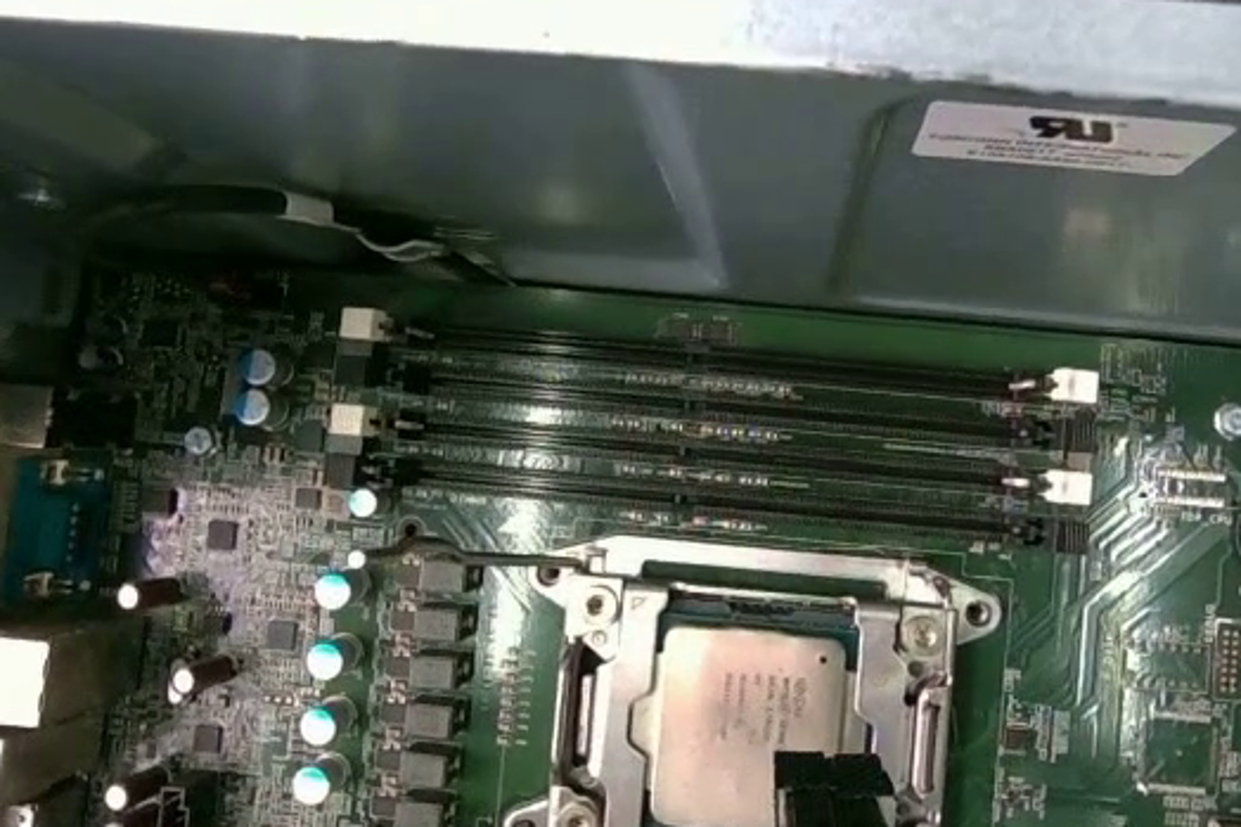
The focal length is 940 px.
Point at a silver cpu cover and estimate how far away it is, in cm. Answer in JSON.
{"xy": [680, 702], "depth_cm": 19.6}
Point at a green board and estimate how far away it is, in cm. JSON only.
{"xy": [1161, 690], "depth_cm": 20.1}
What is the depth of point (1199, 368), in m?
0.205
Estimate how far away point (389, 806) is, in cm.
20.4
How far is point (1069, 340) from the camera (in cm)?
20.5
